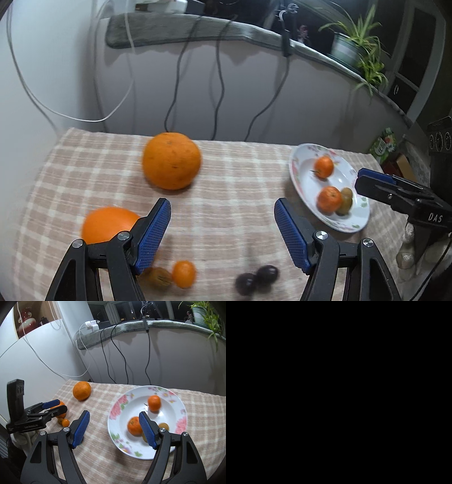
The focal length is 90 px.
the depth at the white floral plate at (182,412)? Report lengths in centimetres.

13.9 cm

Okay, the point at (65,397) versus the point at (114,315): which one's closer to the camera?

the point at (65,397)

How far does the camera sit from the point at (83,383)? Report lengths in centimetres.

29.5 cm

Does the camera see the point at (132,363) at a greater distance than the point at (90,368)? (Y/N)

N

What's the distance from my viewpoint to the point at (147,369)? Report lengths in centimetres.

40.9 cm

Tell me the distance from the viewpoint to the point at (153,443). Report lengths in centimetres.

6.3 cm

